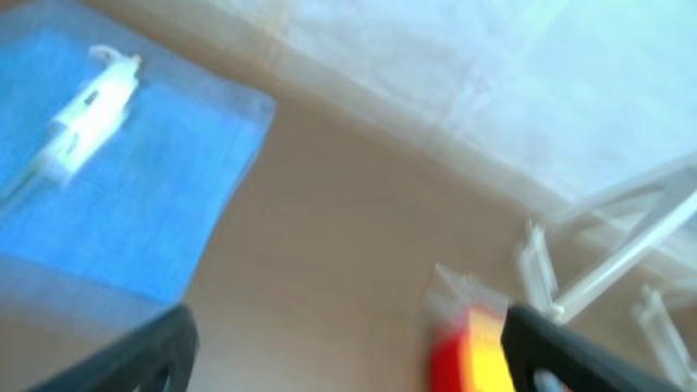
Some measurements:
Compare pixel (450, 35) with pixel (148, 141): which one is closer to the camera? Pixel (148, 141).
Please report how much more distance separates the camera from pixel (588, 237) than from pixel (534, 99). 0.175m.
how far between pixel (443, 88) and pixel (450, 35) 0.086m.
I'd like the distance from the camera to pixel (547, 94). 0.605m.
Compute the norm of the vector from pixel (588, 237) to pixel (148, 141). 0.883m.
